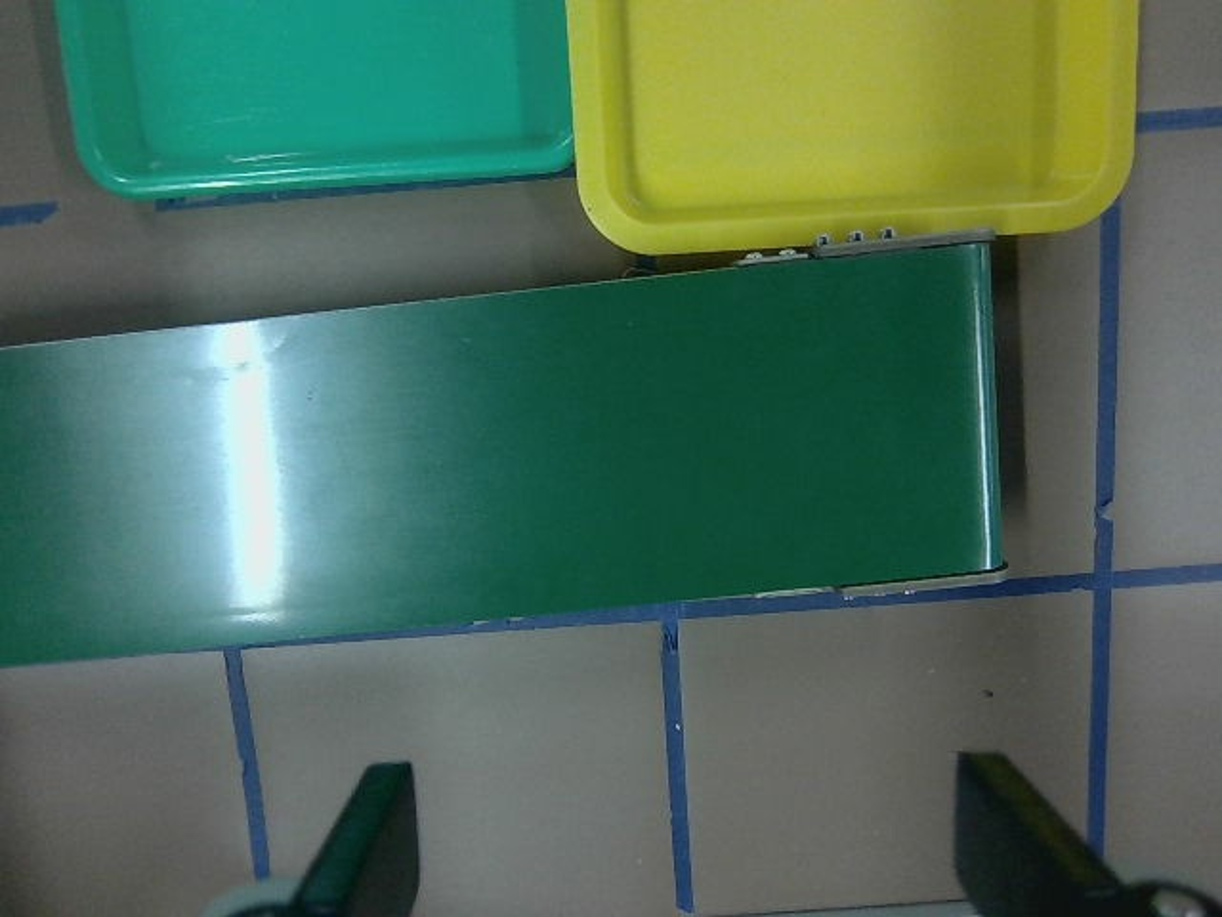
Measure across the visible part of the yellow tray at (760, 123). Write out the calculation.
Physical span: about 26.5 cm
Edges: (575, 127), (1133, 127)
Span in the image = 1133 - 575 = 558 px
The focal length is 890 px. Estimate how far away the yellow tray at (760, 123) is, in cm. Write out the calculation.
Depth = focal length * physical span / span in the image = 890 * 26.5 / 558 = 42.3 cm
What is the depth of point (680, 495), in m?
0.410
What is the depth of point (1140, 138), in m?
0.447
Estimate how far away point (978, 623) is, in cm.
49.5
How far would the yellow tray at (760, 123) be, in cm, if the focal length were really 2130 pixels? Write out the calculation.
Depth = focal length * physical span / span in the image = 2130 * 26.5 / 558 = 101.2 cm
